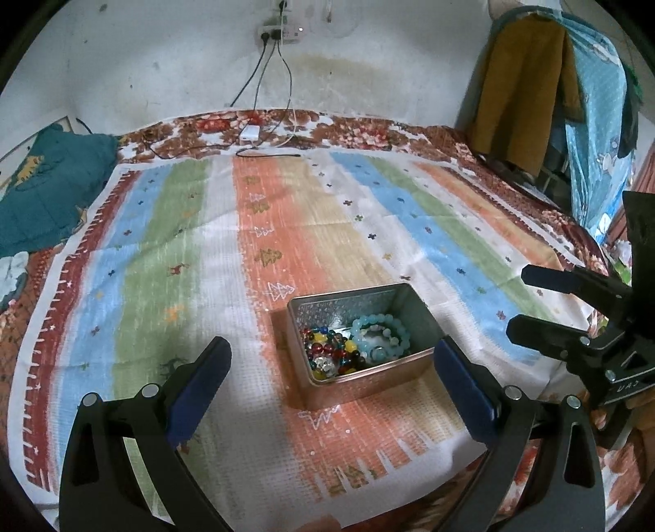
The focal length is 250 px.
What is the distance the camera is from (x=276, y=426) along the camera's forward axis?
0.198 metres

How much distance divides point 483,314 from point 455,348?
31.8cm

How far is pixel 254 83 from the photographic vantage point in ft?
2.637

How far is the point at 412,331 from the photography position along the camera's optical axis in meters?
0.281

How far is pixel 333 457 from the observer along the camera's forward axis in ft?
0.591

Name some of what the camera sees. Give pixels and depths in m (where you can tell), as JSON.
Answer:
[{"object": "teal pillow", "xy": [45, 192]}, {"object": "rectangular metal tin", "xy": [369, 385], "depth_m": 0.212}, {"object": "striped cloth", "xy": [205, 246], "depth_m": 0.367}, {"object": "multicoloured bead bracelet", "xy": [330, 354]}, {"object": "turquoise bead bracelet", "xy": [379, 334]}]

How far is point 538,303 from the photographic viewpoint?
1.287 feet

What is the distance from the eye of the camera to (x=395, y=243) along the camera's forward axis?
0.450 metres

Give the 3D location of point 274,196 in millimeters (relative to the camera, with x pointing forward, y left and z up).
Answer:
(518, 124, 160)

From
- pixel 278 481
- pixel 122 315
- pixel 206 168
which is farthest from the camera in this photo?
pixel 206 168

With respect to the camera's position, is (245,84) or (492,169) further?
(492,169)

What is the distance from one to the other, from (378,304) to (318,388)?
0.463 ft

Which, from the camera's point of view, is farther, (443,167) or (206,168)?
(443,167)

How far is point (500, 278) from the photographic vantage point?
43.3cm

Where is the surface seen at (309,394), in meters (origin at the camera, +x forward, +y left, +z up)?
(0.197, 0.019, -0.106)

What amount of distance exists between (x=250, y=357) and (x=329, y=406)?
0.098 metres

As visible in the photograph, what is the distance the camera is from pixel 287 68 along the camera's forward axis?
0.798m

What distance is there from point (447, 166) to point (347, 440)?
3.745 feet
